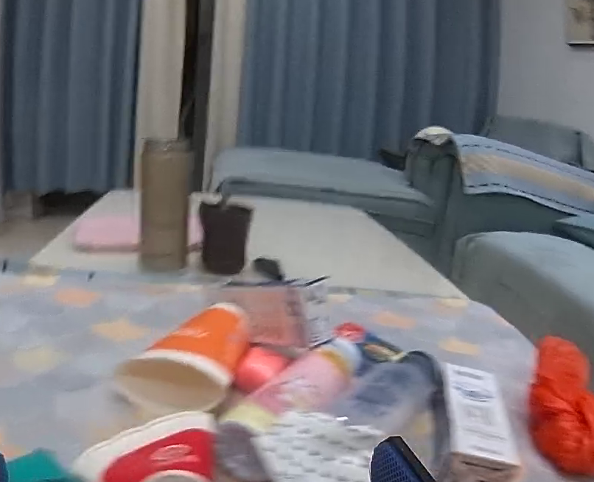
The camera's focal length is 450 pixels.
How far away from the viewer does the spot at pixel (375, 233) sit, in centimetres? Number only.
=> 101.8
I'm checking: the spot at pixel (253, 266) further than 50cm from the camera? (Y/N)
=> Y.
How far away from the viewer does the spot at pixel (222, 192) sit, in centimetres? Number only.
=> 131.9
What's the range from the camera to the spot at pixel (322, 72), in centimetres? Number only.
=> 232.4
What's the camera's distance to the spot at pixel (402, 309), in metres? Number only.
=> 0.600
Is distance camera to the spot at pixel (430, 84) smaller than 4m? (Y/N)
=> Y.
